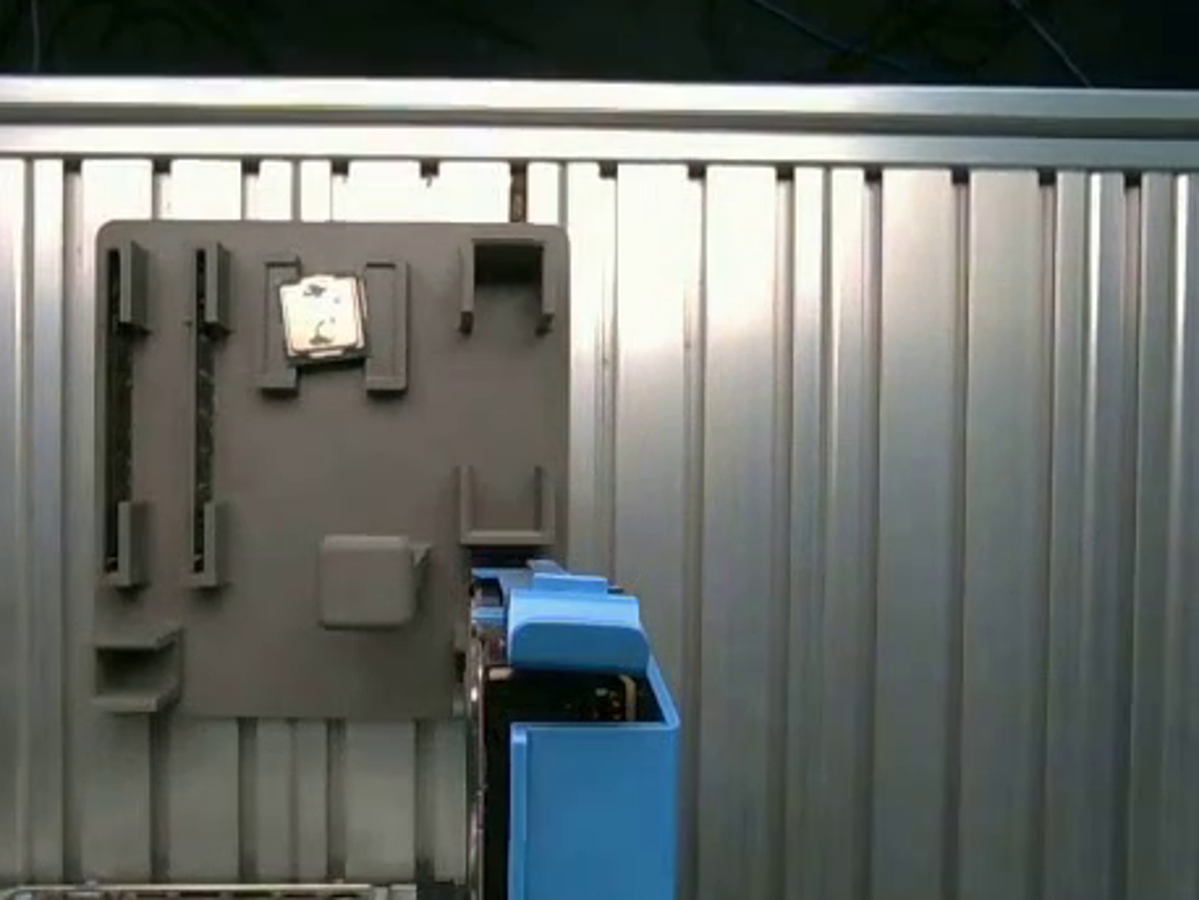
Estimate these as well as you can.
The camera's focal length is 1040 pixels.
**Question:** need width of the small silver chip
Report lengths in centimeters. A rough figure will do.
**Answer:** approx. 4 cm

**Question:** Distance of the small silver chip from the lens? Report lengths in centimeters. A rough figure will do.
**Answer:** approx. 44 cm

